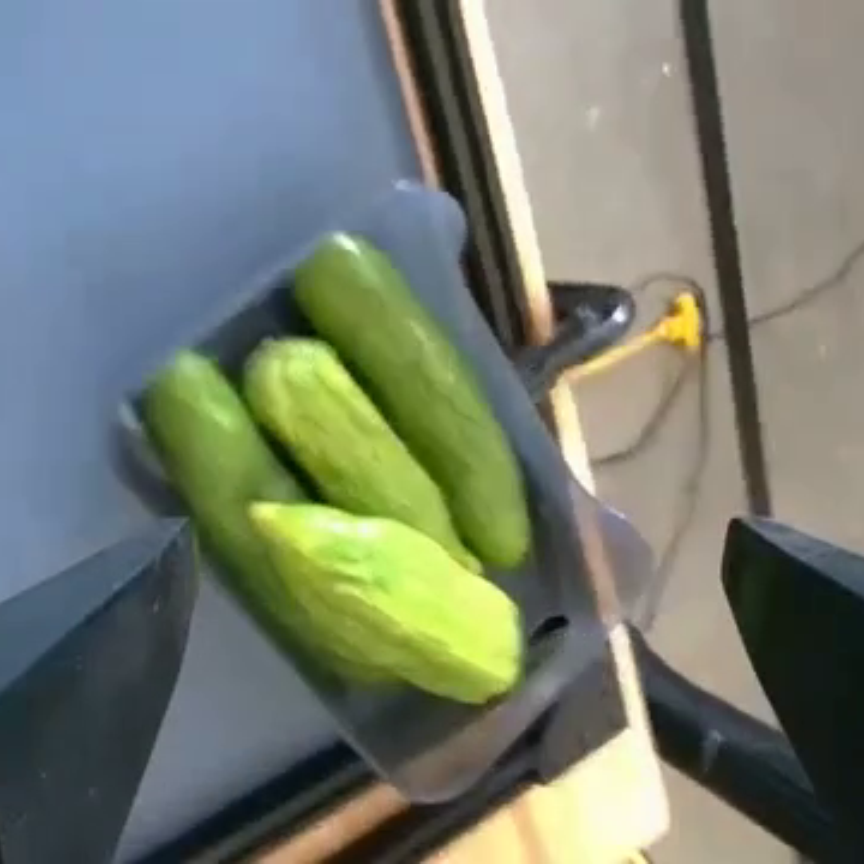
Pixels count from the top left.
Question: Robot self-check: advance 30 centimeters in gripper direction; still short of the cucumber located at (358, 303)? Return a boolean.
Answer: False

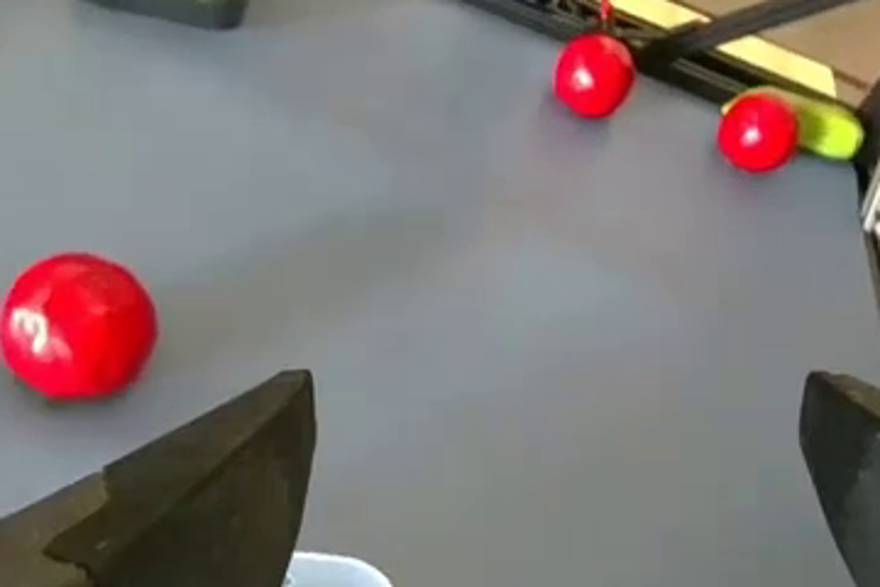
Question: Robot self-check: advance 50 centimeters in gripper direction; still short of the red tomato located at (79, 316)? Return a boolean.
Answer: False

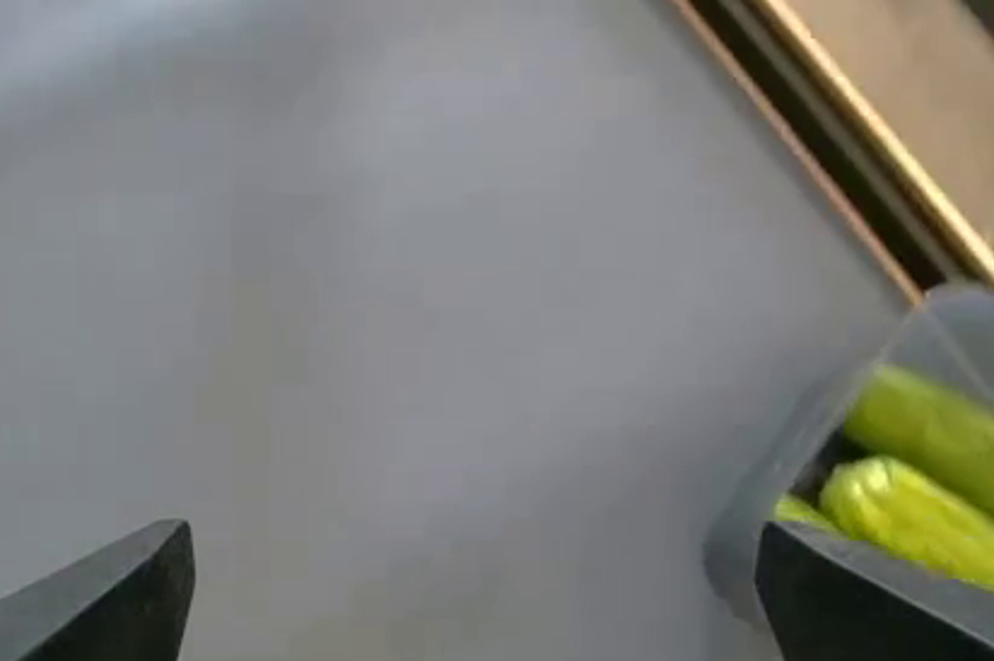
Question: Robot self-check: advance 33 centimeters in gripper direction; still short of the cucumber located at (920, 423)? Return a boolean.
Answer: False

